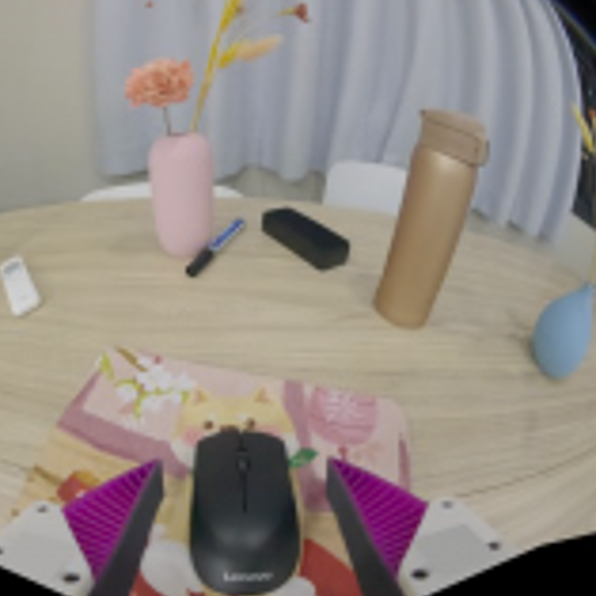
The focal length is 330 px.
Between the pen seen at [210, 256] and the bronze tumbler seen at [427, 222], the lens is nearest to the bronze tumbler.
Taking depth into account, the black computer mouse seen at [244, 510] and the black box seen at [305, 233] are 13.0 inches apart.
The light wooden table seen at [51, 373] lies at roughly 8.6 inches from the camera.
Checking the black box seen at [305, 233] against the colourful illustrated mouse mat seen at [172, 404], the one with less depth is the colourful illustrated mouse mat.
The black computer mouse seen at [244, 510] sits 5.4 inches from the camera.
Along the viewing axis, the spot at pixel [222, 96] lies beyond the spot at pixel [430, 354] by 14.4 inches.
